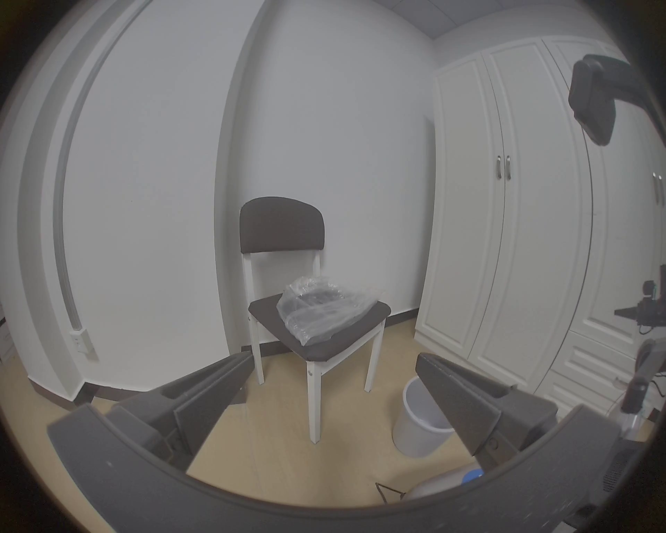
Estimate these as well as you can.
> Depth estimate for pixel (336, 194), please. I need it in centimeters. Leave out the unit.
88
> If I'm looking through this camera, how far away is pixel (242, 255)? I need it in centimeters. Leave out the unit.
58
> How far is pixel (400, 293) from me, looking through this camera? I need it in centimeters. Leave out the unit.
126
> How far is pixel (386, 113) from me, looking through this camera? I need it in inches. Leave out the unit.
35
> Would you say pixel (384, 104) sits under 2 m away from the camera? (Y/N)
Y
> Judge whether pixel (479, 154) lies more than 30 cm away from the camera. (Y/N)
Y
